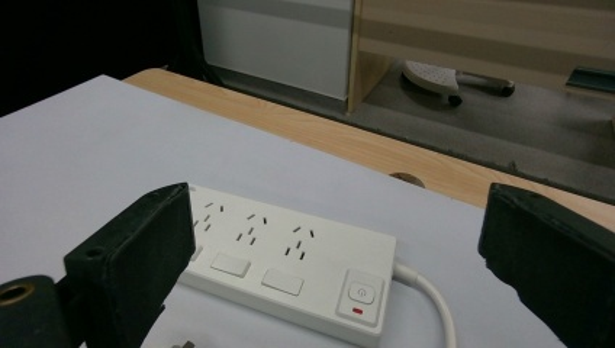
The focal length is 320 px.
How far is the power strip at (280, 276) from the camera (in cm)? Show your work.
True size ≈ 8.6 cm
Edges: (271, 313), (298, 212)
Apparent size = √((298 − 271)² + (313 − 212)²) = 105 px
Depth = focal length × true size ÷ apparent size = 320 × 8.6 ÷ 105 = 26.2 cm
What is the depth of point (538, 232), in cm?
7.4
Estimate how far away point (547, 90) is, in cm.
178.4
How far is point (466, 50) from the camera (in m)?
1.218
